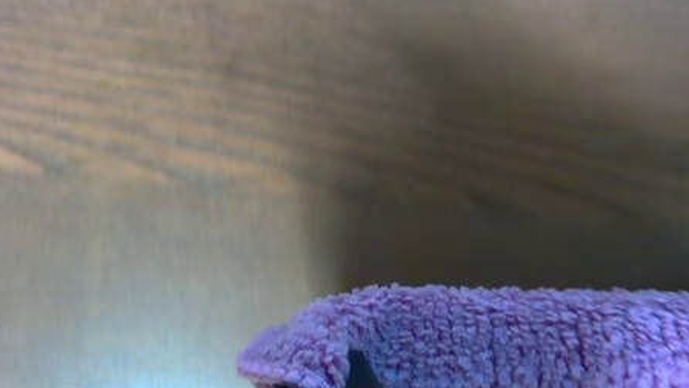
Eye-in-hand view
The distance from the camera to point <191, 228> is 0.271 m.
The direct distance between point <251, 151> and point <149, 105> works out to 0.064 m.
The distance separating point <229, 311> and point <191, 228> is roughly 0.050 m.
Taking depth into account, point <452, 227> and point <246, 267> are 0.119 m apart.
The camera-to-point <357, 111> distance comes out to 0.298 m.
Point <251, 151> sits 0.285 m from the camera.
